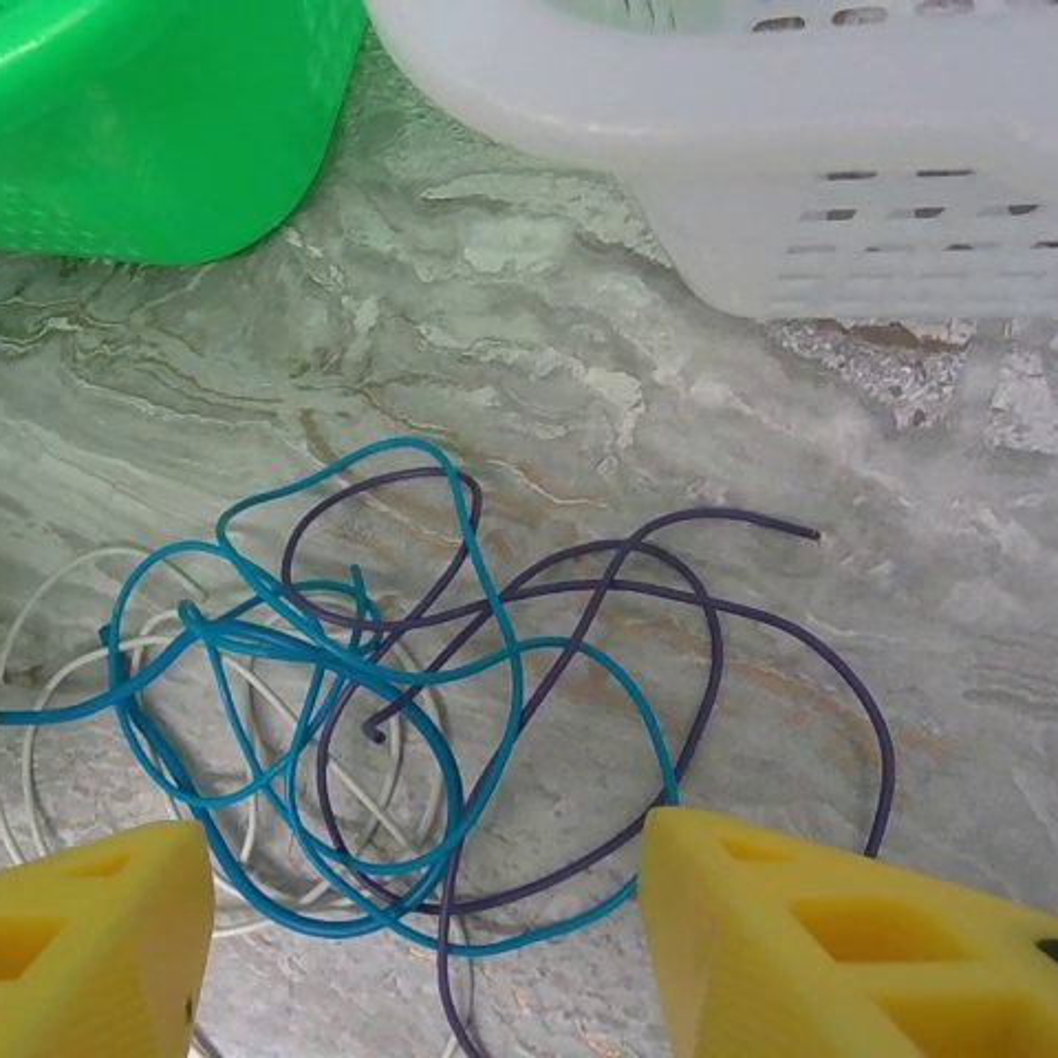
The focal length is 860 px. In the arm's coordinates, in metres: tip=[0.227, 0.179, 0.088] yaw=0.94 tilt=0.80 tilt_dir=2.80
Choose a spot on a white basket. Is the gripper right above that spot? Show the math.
White basket: pixel (880, 155)
Where the gripper would land: (535, 837)
Offset right in the image ≈ 0.049 m
Offset up in the image ≈ 0.055 m
Image right, in the arm's axes = (cos(yaw), sin(yaw)) = (cos(0.94), sin(0.94)) = (0.590, 0.808)
Image up, in the arm's axes = (-sin(yaw), cos(yaw)) = (-0.808, 0.590)
Move = offset right · image right + offset up · image up = 0.049 · (0.590, 0.808) + 0.055 · (-0.808, 0.590) = (-0.016, 0.072) m
Target = tip + move = (0.227, 0.179) + (-0.016, 0.072) = (0.211, 0.251) m
Distance to move = √((-0.016)² + 0.072²) = 0.074 m
Lined up (within 0.02 m)? 0.074 ≥ 0.02, so no
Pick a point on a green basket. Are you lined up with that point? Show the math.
Green basket: pixel (131, 131)
Where the gripper would land: (535, 837)
Offset right in the image ≈ -0.051 m
Offset up in the image ≈ 0.115 m
Image right, in the arm's axes = (cos(yaw), sin(yaw)) = (cos(0.94), sin(0.94)) = (0.590, 0.808)
Image up, in the arm's axes = (-sin(yaw), cos(yaw)) = (-0.808, 0.590)
Move = offset right · image right + offset up · image up = -0.051 · (0.590, 0.808) + 0.115 · (-0.808, 0.590) = (-0.123, 0.027) m
Target = tip + move = (0.227, 0.179) + (-0.123, 0.027) = (0.104, 0.206) m
Distance to move = √((-0.123)² + 0.027²) = 0.126 m
Lined up (within 0.02 m)? 0.126 ≥ 0.02, so no
